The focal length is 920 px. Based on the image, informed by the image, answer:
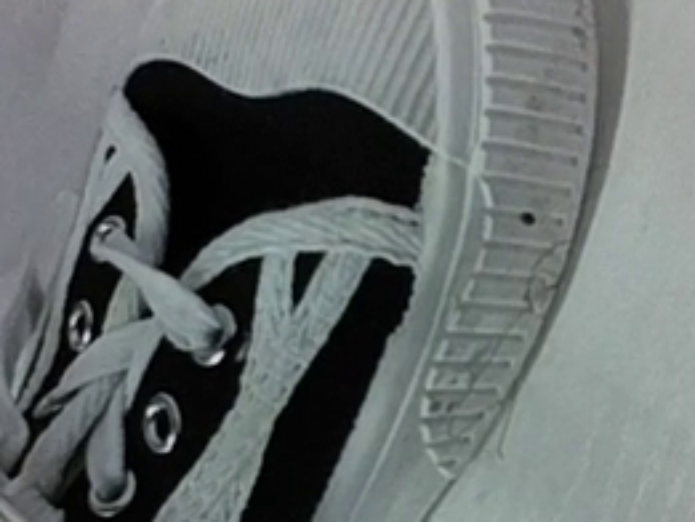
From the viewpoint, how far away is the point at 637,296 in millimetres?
137

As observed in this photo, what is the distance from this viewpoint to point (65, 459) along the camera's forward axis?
0.135m

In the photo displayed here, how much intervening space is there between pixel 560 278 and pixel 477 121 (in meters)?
0.036

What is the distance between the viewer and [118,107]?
0.535 feet

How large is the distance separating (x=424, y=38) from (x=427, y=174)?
0.018 m

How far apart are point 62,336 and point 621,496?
99mm

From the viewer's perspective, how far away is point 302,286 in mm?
120

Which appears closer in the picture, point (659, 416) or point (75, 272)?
point (659, 416)

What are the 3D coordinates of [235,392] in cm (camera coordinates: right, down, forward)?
(-1.5, 1.8, 12.2)

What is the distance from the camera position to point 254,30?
0.140 m

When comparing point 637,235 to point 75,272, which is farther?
point 75,272

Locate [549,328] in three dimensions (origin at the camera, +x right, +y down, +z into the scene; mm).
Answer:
(33, 11, 147)

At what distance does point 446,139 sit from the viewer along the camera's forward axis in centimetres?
12.1

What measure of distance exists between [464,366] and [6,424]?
0.076 meters

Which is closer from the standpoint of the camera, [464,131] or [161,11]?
[464,131]

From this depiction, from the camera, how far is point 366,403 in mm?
125

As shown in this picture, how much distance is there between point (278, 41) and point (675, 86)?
0.061 meters

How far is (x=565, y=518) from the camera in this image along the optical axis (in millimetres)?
141

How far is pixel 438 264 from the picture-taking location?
12.3cm

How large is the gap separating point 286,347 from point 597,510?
0.058 meters

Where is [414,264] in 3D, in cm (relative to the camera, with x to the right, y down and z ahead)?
(0.9, 0.1, 12.2)
